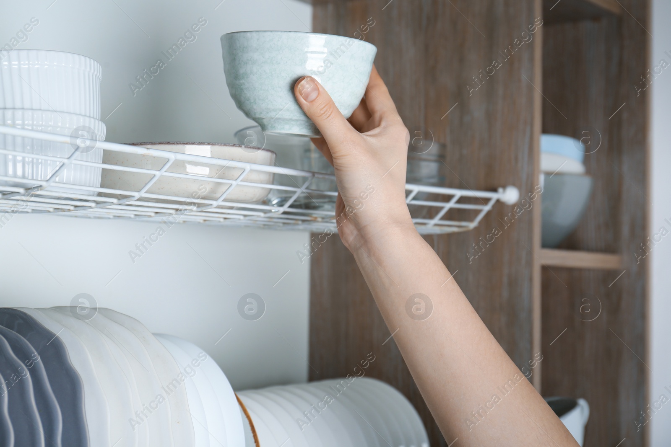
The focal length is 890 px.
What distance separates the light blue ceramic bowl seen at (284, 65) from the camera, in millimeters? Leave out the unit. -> 816
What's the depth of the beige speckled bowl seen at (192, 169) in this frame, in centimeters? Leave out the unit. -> 82.2
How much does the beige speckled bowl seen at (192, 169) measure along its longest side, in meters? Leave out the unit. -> 0.156
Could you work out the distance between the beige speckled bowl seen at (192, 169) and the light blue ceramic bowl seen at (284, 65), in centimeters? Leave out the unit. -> 12.8
